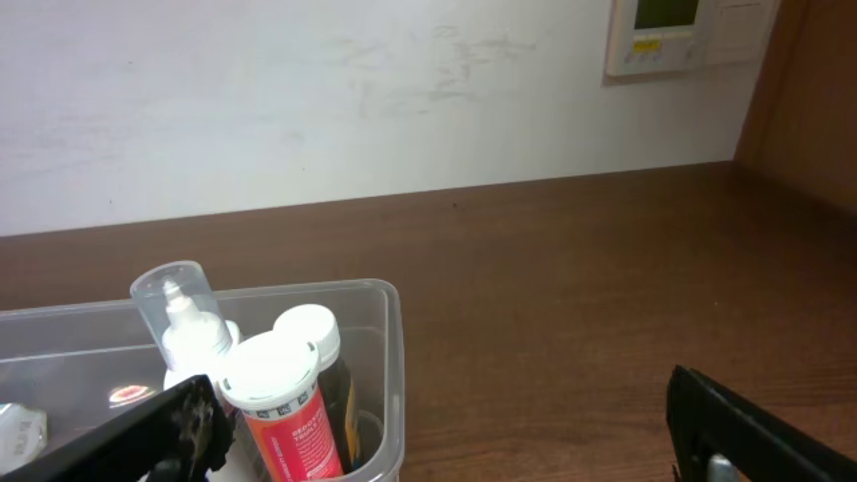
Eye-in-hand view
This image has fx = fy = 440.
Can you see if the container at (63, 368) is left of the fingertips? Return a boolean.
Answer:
True
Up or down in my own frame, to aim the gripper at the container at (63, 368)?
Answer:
Down.
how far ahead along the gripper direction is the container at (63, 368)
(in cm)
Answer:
14.1 cm.
